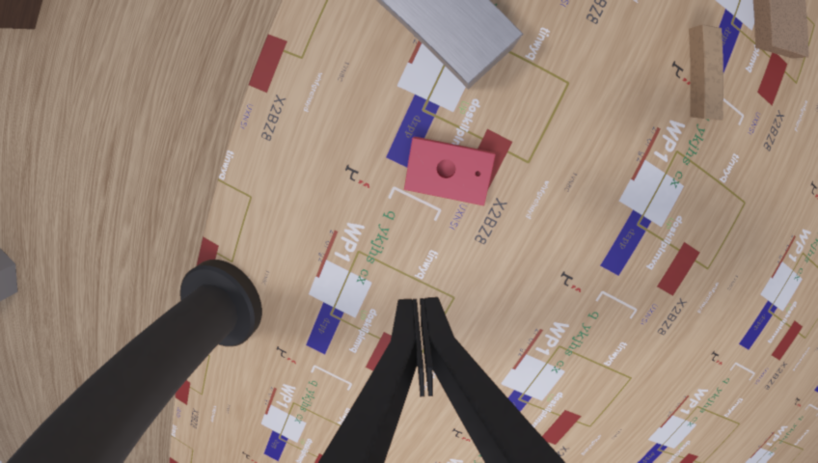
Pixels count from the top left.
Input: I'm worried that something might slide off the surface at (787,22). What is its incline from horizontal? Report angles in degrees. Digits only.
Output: 0
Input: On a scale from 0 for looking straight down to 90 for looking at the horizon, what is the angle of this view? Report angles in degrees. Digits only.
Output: 19
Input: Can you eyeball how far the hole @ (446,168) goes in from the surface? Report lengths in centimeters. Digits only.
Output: 1
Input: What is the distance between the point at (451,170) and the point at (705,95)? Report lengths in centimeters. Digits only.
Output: 21
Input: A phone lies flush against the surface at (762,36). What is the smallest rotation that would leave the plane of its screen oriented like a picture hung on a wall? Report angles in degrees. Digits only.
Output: 0
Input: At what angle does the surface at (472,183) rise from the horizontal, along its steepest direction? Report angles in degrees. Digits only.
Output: 0
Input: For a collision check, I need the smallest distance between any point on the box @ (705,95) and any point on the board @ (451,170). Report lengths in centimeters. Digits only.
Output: 17
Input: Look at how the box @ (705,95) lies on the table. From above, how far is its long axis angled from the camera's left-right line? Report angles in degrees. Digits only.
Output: 88
